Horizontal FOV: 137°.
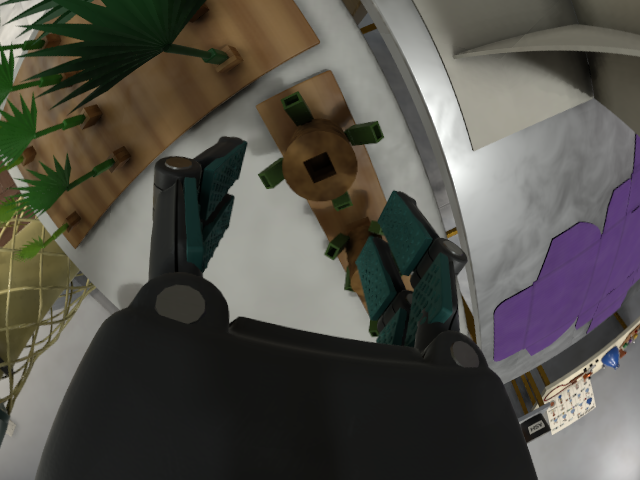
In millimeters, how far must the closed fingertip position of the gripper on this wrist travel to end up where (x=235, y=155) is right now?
46

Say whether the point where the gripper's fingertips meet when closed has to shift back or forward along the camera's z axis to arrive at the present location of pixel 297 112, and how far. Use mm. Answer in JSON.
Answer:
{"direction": "forward", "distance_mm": 59}

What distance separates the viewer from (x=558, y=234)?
255 mm

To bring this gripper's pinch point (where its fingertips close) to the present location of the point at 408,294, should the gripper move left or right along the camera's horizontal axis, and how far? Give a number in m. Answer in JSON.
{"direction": "right", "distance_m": 0.045}

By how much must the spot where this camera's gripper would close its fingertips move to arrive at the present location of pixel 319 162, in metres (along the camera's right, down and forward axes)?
(0.006, -0.050, 0.073)

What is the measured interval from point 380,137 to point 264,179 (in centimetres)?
10.1

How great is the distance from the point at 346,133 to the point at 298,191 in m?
0.069

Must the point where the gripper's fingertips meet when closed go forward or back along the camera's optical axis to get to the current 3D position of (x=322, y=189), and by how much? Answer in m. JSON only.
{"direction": "forward", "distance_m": 0.059}

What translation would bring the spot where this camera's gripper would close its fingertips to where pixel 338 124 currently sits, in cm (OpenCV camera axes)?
(2.4, -10.1, 11.2)

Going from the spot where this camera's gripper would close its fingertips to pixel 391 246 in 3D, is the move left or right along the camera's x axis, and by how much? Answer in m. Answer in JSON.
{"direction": "right", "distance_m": 0.040}

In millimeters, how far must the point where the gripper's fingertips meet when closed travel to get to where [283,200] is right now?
176

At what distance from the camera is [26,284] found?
1.607 ft

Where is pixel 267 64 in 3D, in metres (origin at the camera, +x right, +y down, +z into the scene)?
(-0.048, -0.162, 0.207)

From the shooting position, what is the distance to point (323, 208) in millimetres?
292

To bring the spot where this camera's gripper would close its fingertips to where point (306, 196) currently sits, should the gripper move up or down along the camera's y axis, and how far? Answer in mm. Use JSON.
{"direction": "up", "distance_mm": 21}

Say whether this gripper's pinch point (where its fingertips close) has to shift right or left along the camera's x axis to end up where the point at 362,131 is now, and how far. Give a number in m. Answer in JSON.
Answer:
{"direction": "right", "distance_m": 0.039}

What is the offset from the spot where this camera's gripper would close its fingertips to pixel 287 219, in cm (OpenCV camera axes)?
(-3.2, -1.4, 18.3)

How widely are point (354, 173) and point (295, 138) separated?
1.88 inches

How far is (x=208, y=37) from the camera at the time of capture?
18.7 cm

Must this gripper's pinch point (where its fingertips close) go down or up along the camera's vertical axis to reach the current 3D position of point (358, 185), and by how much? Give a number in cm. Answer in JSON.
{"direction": "up", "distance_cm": 4.8}
